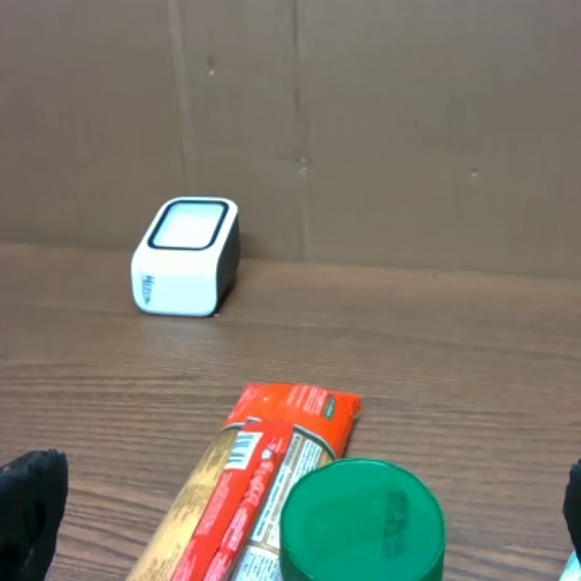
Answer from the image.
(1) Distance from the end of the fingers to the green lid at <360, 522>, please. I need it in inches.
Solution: 4.7 inches in a straight line.
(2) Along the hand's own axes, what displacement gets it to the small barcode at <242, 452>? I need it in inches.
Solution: In the gripper's frame, the offset from the fingertips to the small barcode at <242, 452> is 1.7 inches left, 5.3 inches down and 6.1 inches forward.
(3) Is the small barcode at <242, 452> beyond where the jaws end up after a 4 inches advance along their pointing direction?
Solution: yes
